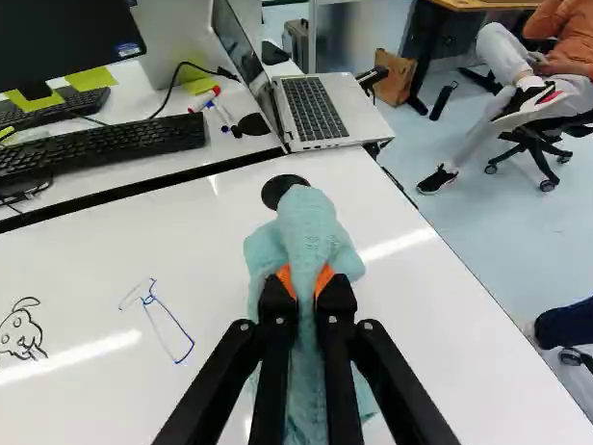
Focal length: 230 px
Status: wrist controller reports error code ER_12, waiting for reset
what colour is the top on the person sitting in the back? orange
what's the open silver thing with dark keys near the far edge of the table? It's an open laptop.
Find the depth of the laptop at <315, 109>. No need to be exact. 53 cm
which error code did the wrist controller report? The wrist controller reported error code ER_12.
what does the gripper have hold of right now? a light teal cloth
